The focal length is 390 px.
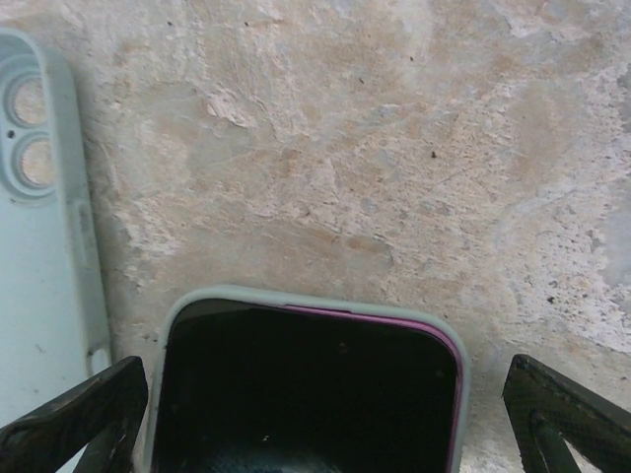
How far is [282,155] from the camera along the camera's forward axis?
4.13 inches

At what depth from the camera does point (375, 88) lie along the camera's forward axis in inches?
4.08

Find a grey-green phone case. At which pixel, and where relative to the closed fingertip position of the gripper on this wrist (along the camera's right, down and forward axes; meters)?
[35, 286], offset (-0.081, -0.021, 0.011)

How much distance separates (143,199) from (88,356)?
4.4 centimetres

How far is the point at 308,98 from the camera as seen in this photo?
0.344 feet

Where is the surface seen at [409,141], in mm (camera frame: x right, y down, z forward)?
(24, -25, 103)

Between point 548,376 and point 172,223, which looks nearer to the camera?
point 548,376

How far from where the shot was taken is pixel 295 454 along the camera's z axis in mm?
91

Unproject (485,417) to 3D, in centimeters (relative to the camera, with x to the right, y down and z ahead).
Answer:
(4.3, 4.7, 10.0)

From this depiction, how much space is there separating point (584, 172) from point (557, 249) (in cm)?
2.1

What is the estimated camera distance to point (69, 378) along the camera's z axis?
4.14 inches

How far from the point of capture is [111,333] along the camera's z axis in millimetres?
107

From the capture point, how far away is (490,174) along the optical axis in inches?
3.97

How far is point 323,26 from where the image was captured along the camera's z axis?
105mm

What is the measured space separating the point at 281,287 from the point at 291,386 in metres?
0.026

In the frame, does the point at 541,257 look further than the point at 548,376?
Yes

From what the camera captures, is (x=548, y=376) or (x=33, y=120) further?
(x=33, y=120)

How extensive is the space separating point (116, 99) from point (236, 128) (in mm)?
36
